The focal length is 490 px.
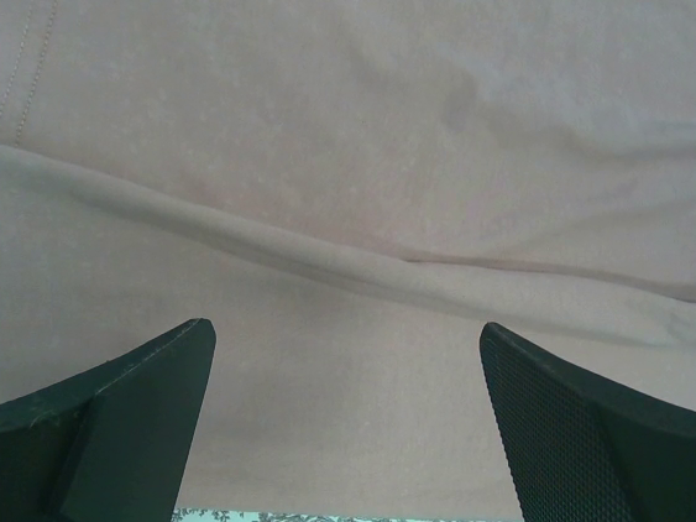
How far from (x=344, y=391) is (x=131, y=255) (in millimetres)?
106

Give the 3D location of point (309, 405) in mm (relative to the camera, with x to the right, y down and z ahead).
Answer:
(-17, 63, 212)

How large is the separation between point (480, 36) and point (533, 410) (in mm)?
170

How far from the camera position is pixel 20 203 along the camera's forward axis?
171 millimetres

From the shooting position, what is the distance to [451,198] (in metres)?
0.218

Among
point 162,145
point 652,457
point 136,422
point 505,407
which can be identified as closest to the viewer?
point 652,457

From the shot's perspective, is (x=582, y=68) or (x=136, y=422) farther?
(x=582, y=68)

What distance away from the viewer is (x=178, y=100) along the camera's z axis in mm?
180

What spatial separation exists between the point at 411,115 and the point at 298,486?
0.171 metres

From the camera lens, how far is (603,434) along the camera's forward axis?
0.076 m

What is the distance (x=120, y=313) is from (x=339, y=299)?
87 mm

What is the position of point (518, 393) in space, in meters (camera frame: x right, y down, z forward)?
(0.041, 0.032, 0.114)

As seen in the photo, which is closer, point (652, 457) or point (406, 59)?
point (652, 457)

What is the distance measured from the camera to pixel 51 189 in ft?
0.568

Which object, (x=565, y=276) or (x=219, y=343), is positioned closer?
(x=219, y=343)

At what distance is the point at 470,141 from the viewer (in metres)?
0.217

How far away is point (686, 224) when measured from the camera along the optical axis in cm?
25.9

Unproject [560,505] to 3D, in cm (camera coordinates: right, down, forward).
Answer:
(4.1, 4.7, 9.1)

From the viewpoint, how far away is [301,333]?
0.207 metres

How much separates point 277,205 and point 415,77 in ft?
0.263

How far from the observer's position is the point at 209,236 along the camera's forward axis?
0.191 metres

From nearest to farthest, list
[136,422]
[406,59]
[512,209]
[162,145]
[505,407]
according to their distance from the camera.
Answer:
[136,422] < [505,407] < [162,145] < [406,59] < [512,209]
